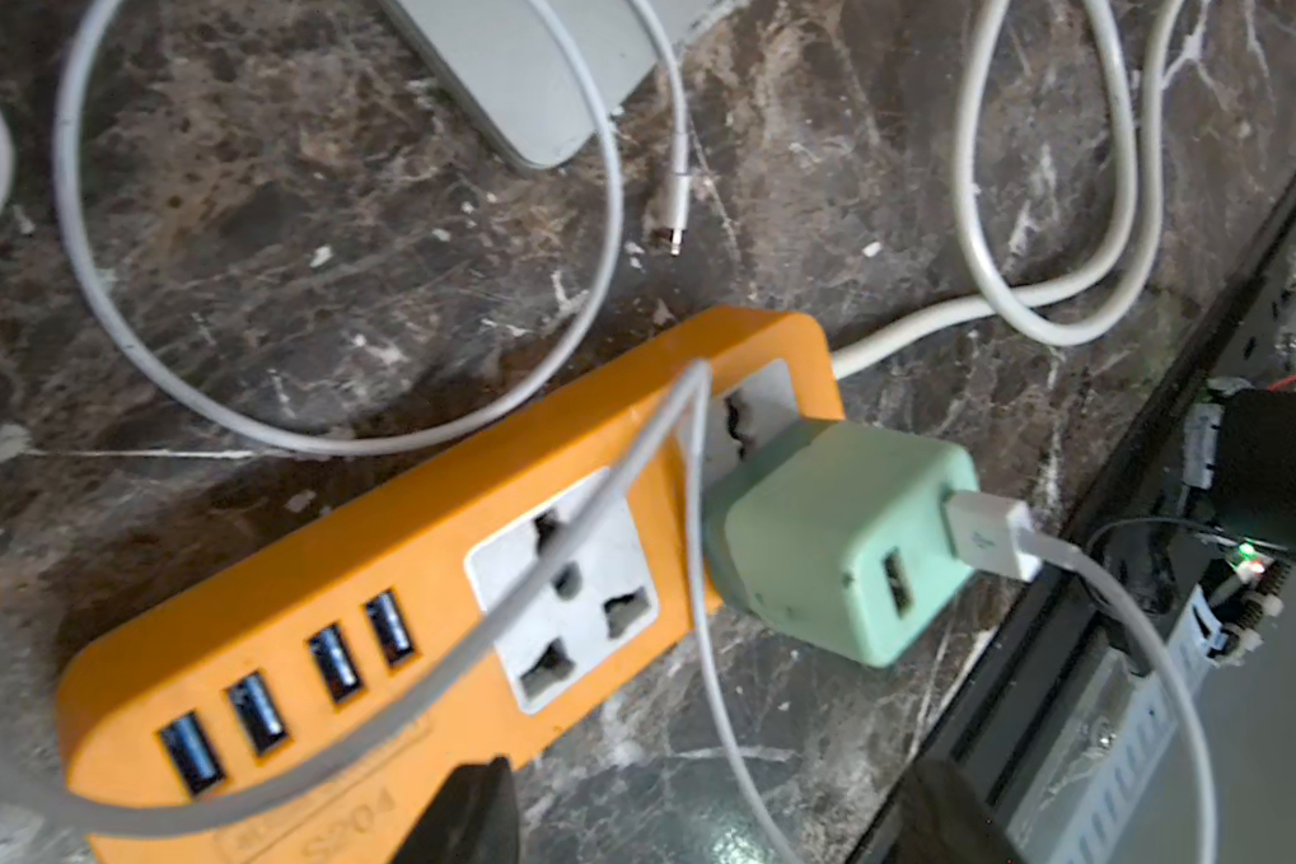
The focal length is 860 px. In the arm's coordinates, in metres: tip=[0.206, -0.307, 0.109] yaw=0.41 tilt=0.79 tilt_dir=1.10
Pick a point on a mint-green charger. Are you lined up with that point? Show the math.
Mint-green charger: at (837, 541)
Where the gripper would land if it went straight down: (456, 630)
Offset right in the image ≈ 0.053 m
Offset up in the image ≈ 0.014 m
Image right, in the arm's axes = (cos(yaw), sin(yaw)) = (cos(0.41), sin(0.41)) = (0.917, 0.399)
Image up, in the arm's axes = (-sin(yaw), cos(yaw)) = (-0.399, 0.917)
Move = offset right * image right + offset up * image up = 0.053 * (0.917, 0.399) + 0.014 * (-0.399, 0.917) = (0.043, 0.034) m
New position = tip + move = (0.206, -0.307) + (0.043, 0.034) = (0.249, -0.273) m
Length of the move = sqrt(0.043^2 + 0.034^2) = 0.055 m
Lined up (within 0.02 m)? 0.055 >= 0.02, so no
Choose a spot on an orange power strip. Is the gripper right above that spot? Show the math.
Orange power strip: at (338, 606)
Where the gripper would land if it went straight down: (456, 630)
Offset right in the image ≈ -0.020 m
Offset up in the image ≈ 0.007 m
Image right, in the arm's axes = (cos(yaw), sin(yaw)) = (cos(0.41), sin(0.41)) = (0.917, 0.399)
Image up, in the arm's axes = (-sin(yaw), cos(yaw)) = (-0.399, 0.917)
Move = offset right * image right + offset up * image up = -0.020 * (0.917, 0.399) + 0.007 * (-0.399, 0.917) = (-0.021, -0.002) m
New position = tip + move = (0.206, -0.307) + (-0.021, -0.002) = (0.185, -0.309) m
Length of the move = sqrt((-0.021)^2 + (-0.002)^2) = 0.021 m
Lined up (within 0.02 m)? 0.021 >= 0.02, so no
